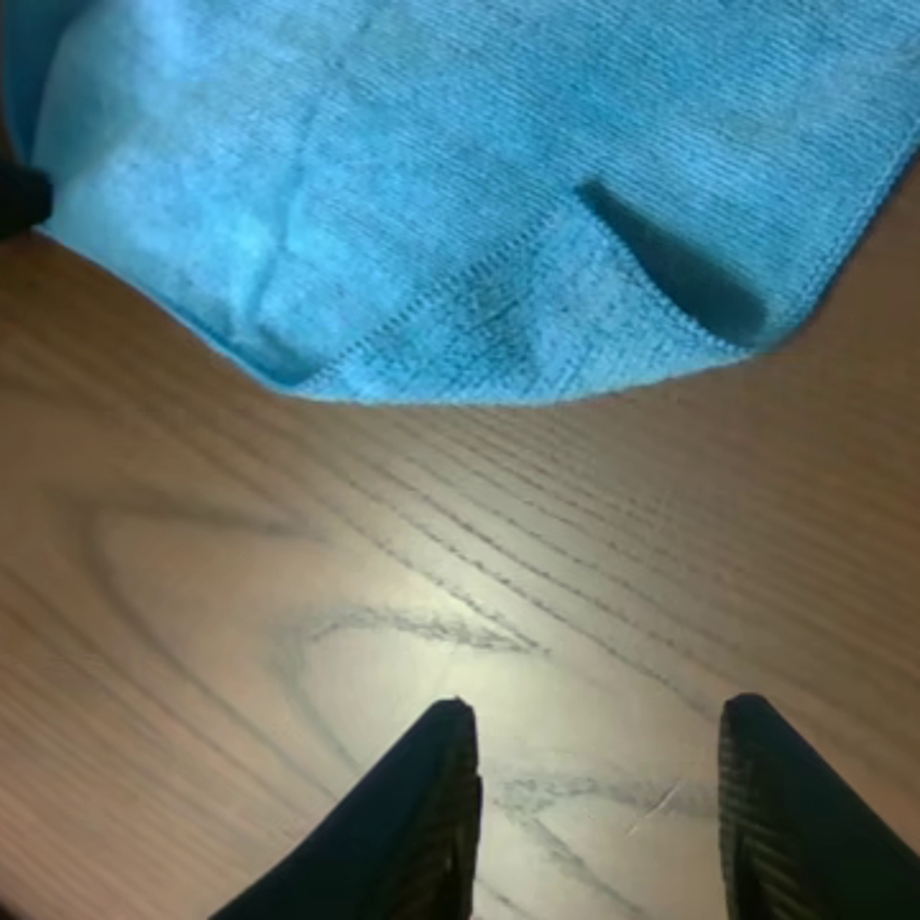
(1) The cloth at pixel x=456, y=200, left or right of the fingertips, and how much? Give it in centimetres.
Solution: left by 4.0
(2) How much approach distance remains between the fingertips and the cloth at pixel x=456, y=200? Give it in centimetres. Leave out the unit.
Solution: 18.2
